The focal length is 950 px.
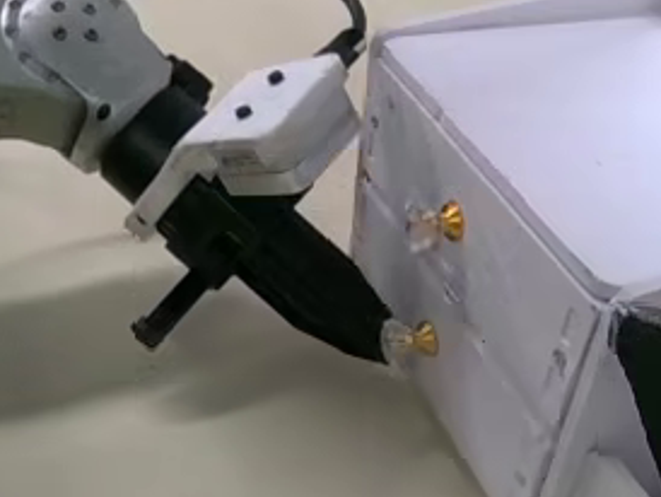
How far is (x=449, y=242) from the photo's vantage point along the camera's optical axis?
0.330 meters

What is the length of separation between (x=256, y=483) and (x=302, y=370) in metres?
0.058

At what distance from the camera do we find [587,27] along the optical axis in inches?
15.42

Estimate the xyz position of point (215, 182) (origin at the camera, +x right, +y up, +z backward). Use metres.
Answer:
(-0.041, 0.024, -0.340)

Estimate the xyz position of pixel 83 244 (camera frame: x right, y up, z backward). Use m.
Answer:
(-0.118, 0.002, -0.443)

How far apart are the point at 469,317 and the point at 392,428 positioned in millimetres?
64

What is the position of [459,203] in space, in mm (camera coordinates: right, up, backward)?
(42, 15, -322)

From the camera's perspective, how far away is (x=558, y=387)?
282 mm

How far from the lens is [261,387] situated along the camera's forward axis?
0.375 meters

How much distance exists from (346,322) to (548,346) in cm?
9.8

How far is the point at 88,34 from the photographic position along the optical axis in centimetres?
34.6

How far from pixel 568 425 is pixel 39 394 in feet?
0.654

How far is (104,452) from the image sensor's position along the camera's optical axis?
345mm

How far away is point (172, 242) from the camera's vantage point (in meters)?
0.354

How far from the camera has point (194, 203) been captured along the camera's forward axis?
13.53 inches

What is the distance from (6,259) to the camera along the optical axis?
1.409 ft

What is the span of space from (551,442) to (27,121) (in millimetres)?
216
